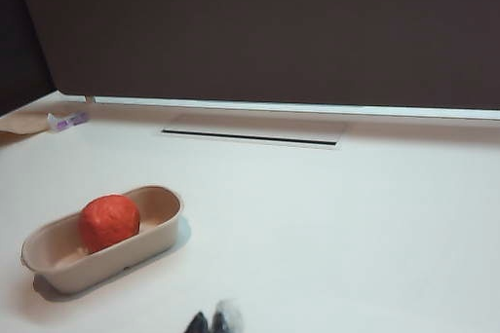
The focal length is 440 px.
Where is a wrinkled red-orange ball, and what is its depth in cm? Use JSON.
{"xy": [110, 218], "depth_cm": 53.3}
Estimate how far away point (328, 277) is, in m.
0.488
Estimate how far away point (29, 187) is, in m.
0.776
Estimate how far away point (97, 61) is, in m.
1.082
